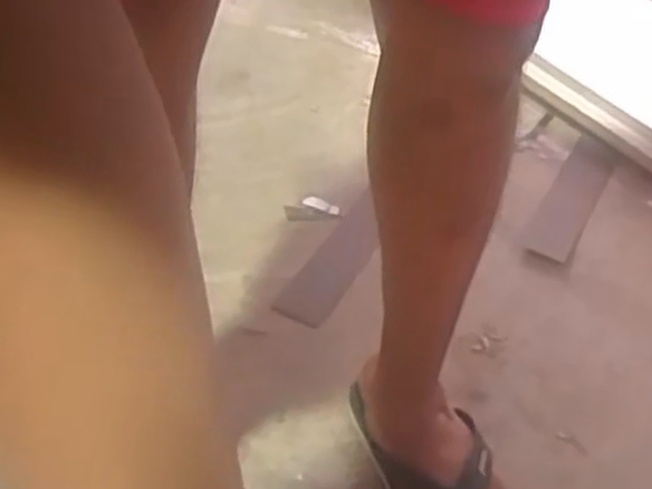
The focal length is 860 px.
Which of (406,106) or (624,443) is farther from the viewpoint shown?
(624,443)

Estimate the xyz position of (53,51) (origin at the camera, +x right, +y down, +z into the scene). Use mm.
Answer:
(-82, -58, 261)

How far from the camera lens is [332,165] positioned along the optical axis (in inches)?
47.47

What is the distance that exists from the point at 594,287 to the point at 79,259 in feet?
2.92

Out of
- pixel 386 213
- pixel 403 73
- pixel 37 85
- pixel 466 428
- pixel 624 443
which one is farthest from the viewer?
pixel 624 443

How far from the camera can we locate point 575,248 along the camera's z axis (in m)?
1.07

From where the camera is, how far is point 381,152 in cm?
63.8

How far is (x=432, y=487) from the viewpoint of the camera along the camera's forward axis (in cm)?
72.6

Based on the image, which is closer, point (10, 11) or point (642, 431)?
point (10, 11)

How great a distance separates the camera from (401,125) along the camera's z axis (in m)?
0.61

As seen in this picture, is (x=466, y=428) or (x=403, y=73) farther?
(x=466, y=428)

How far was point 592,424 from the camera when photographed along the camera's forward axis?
0.90m

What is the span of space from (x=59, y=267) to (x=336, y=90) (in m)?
1.15

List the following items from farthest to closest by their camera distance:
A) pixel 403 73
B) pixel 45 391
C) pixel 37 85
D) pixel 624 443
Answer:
pixel 624 443 > pixel 403 73 > pixel 37 85 > pixel 45 391

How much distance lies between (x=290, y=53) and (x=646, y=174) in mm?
587

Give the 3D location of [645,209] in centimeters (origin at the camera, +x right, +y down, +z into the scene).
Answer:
(42.4, -4.7, 112.9)

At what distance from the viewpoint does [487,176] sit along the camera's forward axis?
2.069ft

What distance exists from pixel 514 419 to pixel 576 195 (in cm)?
38.2

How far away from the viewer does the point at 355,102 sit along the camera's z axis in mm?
1240

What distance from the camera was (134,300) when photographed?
0.25m

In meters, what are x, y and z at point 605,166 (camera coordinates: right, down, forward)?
(0.396, -0.110, 1.207)

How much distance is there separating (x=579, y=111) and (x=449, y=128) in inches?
28.85

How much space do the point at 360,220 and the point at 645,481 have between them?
438mm
